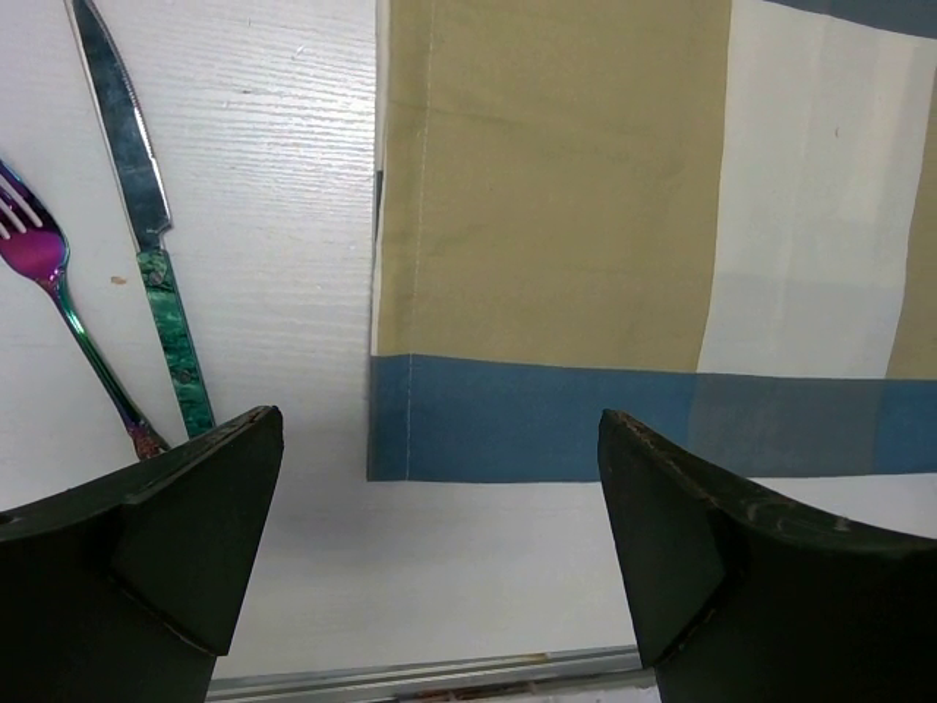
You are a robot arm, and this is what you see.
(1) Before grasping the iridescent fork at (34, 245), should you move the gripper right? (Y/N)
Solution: N
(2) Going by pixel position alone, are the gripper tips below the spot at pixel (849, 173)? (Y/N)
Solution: Y.
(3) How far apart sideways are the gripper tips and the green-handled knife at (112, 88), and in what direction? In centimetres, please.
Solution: About 14.3 cm left, I think.
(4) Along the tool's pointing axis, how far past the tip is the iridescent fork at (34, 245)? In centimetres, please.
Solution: Looks like 11.0 cm.
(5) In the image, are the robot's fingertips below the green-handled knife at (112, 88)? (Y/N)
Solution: Y.
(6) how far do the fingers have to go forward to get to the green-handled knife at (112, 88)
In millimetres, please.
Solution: It's 159 mm.
